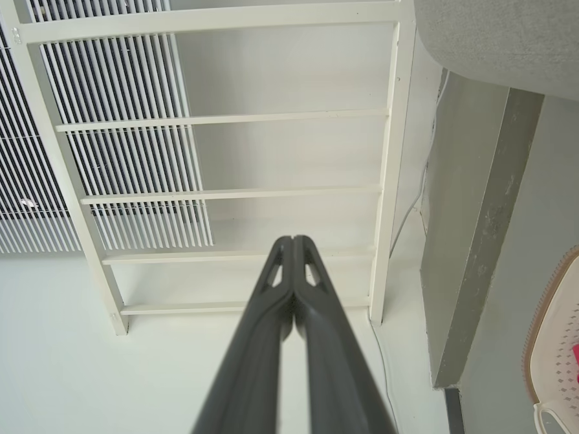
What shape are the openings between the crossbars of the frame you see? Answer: roughly rectangular
I'd like the distance from the camera to the basket at (571, 305). A rough figure will do. Answer: ~43 centimetres
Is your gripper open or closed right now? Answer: My gripper is closed.
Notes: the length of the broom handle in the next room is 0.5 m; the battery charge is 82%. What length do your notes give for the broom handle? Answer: 0.5 m
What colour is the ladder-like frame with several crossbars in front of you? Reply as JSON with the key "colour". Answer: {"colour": "white"}
